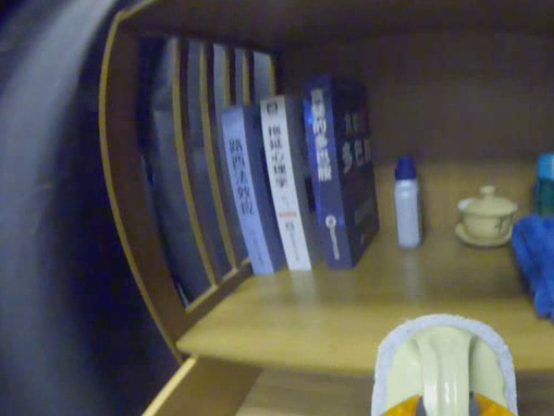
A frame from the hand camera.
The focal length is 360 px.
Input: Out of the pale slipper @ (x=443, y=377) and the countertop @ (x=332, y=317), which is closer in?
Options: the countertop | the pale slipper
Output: the pale slipper
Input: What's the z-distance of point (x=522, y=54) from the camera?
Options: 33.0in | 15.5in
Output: 15.5in
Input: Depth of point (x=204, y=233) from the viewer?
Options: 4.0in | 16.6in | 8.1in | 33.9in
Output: 16.6in
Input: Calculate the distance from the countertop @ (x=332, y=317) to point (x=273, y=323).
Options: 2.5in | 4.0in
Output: 2.5in
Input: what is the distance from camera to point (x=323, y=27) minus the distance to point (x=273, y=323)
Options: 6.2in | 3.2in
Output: 3.2in
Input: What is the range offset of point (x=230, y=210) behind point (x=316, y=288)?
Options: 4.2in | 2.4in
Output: 2.4in
